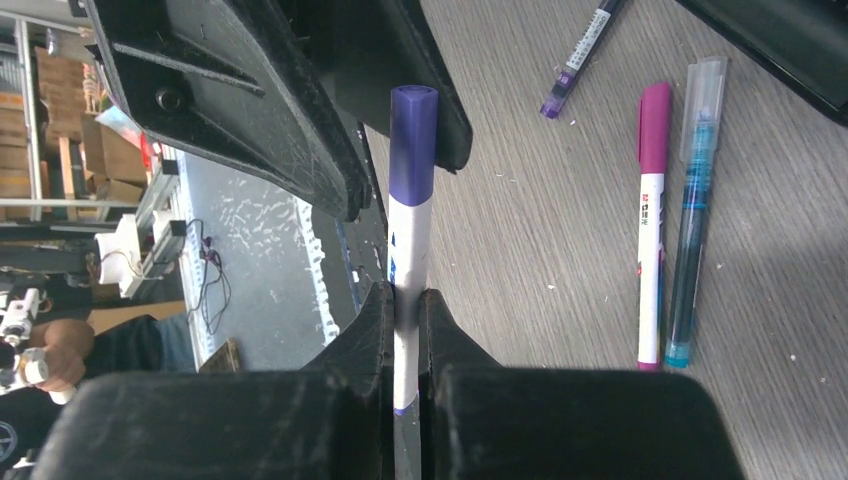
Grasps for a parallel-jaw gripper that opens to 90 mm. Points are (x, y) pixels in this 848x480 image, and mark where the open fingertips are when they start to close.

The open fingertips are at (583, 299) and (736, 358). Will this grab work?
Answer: No

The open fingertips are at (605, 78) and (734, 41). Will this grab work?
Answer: No

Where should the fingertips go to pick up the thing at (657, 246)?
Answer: [[616, 237], [745, 230]]

